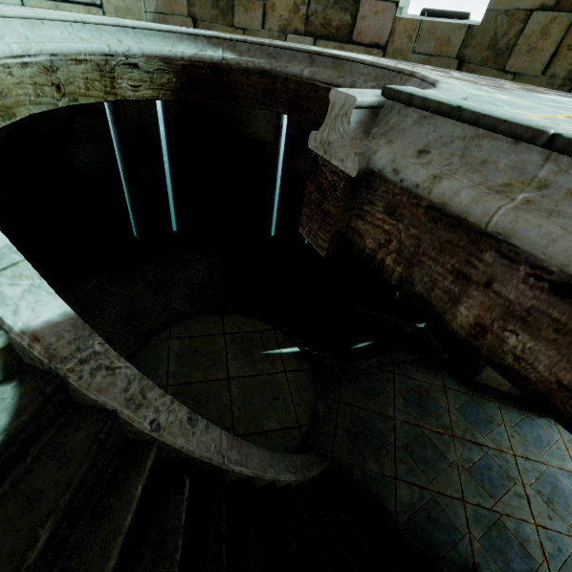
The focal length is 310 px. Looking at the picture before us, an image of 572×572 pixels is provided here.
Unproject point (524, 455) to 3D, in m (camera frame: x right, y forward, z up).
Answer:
(3.79, 4.87, -2.71)

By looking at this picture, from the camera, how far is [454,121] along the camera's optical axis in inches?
39.5

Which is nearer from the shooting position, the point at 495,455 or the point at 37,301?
the point at 37,301

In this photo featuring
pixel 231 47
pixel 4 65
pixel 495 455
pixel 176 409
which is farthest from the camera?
pixel 495 455

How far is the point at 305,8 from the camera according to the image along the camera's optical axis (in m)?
5.41

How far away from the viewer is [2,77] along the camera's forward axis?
2307mm

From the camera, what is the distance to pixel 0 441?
1326mm

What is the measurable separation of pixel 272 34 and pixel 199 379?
20.7ft

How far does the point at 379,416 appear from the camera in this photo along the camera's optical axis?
5063 millimetres

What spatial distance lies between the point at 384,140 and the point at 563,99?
9.85ft

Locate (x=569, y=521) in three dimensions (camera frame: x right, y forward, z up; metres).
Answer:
(3.91, 4.22, -3.27)

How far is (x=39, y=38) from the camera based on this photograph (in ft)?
8.54

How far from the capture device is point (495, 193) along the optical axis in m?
0.91

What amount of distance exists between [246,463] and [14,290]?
2.02 metres

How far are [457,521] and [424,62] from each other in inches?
270

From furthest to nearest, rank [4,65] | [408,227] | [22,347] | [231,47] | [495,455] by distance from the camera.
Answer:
[495,455], [231,47], [4,65], [22,347], [408,227]

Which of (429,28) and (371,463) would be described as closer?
(371,463)

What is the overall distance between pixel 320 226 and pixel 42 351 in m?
1.50

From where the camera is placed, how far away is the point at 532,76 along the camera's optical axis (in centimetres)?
416

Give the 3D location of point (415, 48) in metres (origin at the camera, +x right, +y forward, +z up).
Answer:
(2.11, 5.11, 3.87)

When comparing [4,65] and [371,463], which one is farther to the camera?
[371,463]

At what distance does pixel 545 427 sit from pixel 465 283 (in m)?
6.27

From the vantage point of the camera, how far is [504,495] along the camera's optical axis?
14.3 feet
